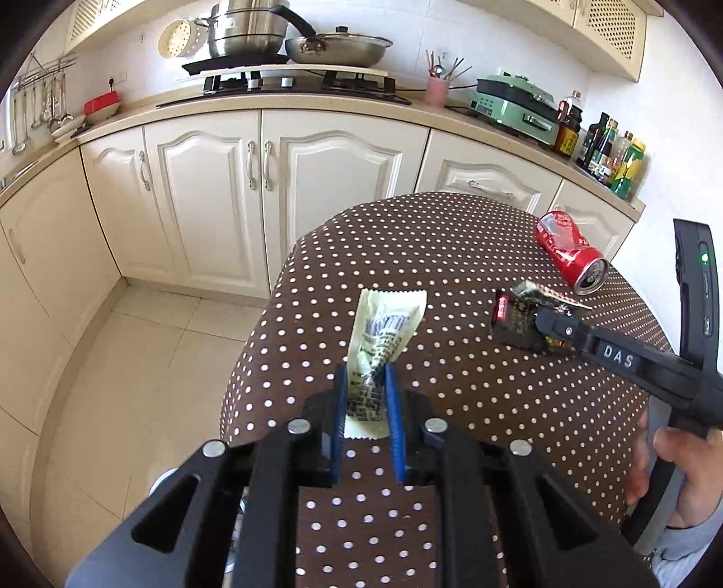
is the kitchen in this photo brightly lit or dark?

brightly lit

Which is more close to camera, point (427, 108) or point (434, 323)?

Point (434, 323) is in front.

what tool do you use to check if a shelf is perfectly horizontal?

a spirit level

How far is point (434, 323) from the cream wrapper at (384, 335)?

Looks like 0.073 m.

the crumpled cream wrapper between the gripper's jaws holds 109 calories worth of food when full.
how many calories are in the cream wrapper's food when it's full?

109 calories

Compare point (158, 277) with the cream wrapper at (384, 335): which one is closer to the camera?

The cream wrapper at (384, 335) is nearer the lens.

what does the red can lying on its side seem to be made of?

it looks like it's made of thin metal.

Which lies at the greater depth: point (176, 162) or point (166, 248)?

Point (166, 248) sits farther back.

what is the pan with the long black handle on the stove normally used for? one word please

cooking

